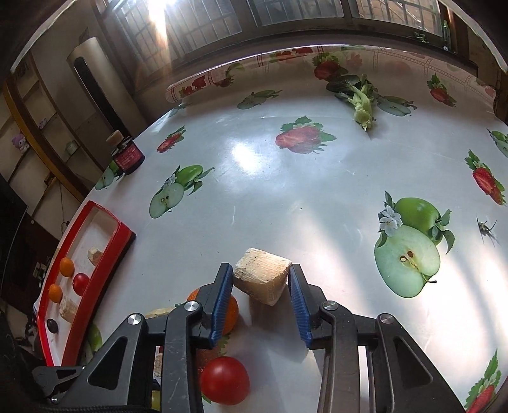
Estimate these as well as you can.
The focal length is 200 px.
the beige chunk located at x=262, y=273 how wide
~0.034 m

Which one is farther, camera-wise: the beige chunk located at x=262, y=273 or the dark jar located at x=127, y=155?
the dark jar

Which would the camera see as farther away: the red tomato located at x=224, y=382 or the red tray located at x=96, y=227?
the red tray

